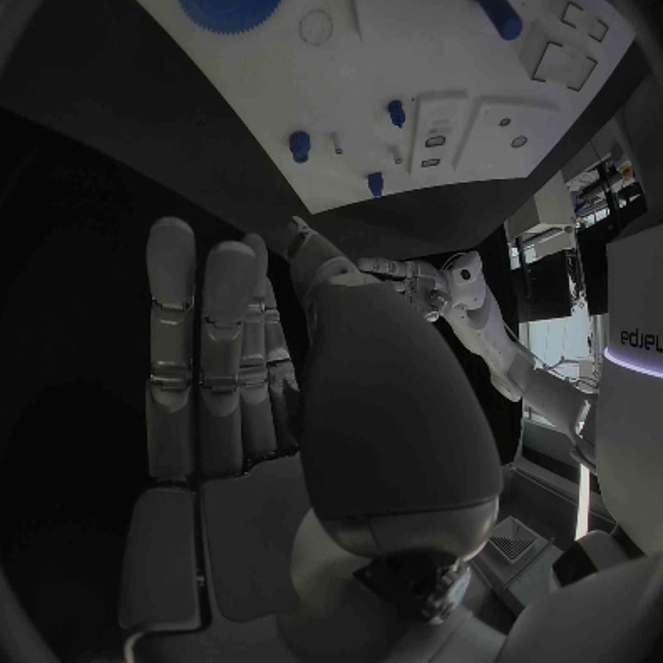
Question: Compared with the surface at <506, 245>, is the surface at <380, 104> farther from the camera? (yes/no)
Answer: No

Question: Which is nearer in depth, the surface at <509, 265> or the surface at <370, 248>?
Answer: surface at <370, 248>

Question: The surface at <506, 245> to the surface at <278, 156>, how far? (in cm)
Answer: 172.6

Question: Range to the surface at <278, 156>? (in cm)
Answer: 21.6

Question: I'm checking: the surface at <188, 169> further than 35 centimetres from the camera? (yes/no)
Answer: No

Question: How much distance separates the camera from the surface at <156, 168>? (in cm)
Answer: 17.5

